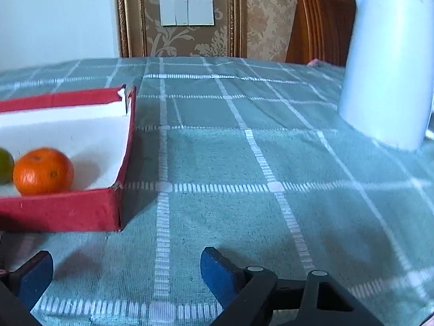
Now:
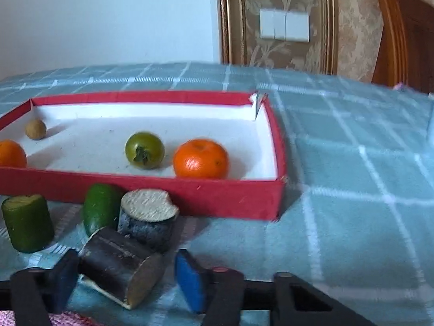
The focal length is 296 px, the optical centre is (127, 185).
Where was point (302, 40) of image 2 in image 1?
[207, 25]
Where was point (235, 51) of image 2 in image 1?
[135, 43]
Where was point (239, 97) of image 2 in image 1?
[107, 93]
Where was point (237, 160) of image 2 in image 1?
[93, 164]
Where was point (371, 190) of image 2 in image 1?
[253, 179]
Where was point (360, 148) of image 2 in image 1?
[247, 131]
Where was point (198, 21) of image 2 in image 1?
[97, 16]
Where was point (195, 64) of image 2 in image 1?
[86, 61]
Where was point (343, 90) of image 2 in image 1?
[243, 70]
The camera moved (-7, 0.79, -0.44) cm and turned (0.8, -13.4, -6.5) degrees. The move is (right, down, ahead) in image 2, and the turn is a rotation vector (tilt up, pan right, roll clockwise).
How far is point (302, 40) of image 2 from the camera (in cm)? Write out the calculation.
Match in image 1: (207, 25)
Lens distortion: too large to triangulate
Depth by eye ≈ 73.4 cm
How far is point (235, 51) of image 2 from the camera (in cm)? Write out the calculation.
Match in image 1: (135, 43)
Lens distortion: too large to triangulate
Depth by eye ≈ 78.5 cm
